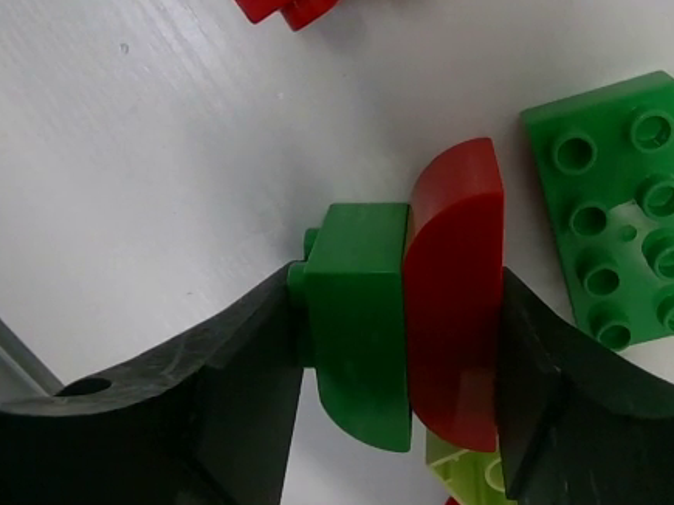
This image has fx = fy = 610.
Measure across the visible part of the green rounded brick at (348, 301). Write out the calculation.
Physical span ≈ 5.1 cm
Opposite edges: (347, 203), (351, 434)
Span in the image = √((351 - 347)² + (434 - 203)²) = 231 px
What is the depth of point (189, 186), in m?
0.14
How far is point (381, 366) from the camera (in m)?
0.12
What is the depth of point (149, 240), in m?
0.15
